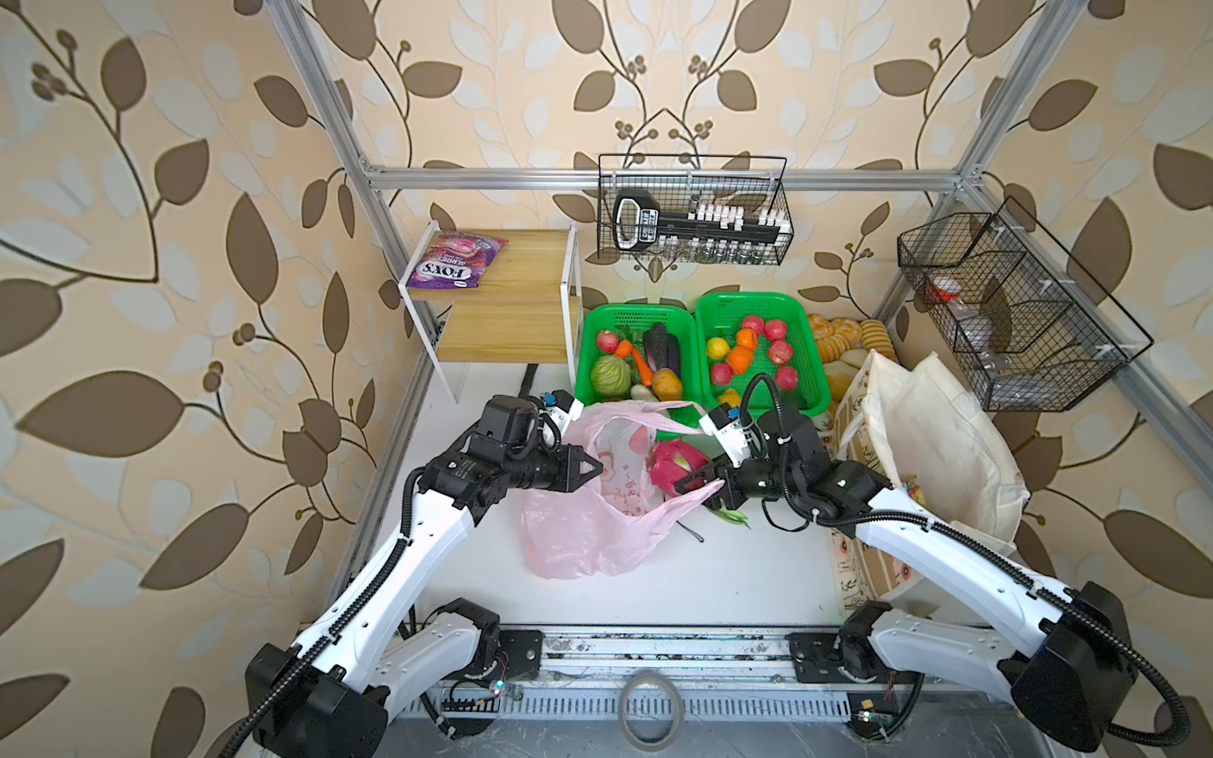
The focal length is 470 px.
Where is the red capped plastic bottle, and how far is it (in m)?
(948, 288), 0.817 m
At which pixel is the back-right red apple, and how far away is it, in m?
(775, 330), 1.153 m
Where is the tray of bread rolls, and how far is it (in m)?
(843, 345), 1.124 m
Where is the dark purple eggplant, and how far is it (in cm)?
(661, 348), 109.5 cm
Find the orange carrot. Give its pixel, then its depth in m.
(623, 348), 1.139 m
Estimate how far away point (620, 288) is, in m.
1.16
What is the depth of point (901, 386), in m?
0.78
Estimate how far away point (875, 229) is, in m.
1.04
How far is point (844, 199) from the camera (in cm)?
98.4
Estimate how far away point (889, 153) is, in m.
0.91
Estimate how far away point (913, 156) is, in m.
0.91
